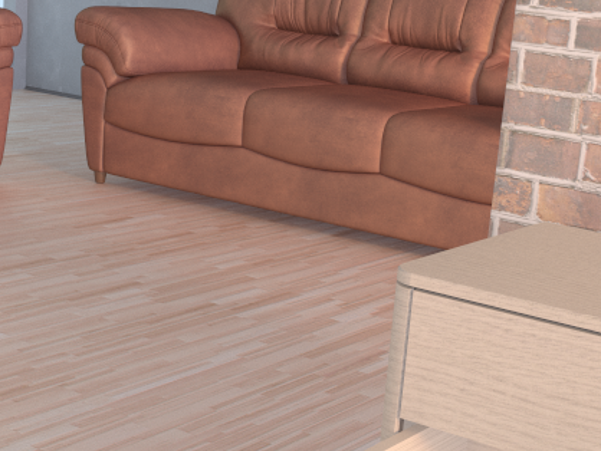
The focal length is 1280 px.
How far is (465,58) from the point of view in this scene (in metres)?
4.60

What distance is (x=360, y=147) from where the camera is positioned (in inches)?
163

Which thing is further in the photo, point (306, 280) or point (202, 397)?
point (306, 280)

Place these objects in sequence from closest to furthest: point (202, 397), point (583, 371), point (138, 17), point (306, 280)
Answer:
1. point (583, 371)
2. point (202, 397)
3. point (306, 280)
4. point (138, 17)

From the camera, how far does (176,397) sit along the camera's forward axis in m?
2.66

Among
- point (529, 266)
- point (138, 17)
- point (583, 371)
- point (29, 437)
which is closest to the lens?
point (583, 371)

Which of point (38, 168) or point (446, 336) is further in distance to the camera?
point (38, 168)

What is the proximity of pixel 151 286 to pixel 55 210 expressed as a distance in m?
0.97

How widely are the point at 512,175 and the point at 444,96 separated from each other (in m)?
2.91

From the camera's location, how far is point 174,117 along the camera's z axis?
14.9 feet

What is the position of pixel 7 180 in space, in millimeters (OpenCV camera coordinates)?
(-1084, -166, 4790)

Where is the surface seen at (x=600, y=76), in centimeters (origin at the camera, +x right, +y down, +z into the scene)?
(39, -19, 165)

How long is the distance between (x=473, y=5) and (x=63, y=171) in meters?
1.71

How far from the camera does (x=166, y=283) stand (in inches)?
139

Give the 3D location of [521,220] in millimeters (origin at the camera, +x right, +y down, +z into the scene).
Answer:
(303, -7, 1745)

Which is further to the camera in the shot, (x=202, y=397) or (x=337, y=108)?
(x=337, y=108)

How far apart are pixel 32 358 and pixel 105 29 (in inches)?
83.6

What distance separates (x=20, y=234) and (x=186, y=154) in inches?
31.8

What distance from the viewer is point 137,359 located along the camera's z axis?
288 cm

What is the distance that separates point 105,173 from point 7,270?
1369mm

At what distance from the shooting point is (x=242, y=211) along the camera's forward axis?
4.58 m

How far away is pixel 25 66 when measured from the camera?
7.45 meters

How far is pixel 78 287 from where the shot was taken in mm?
3424
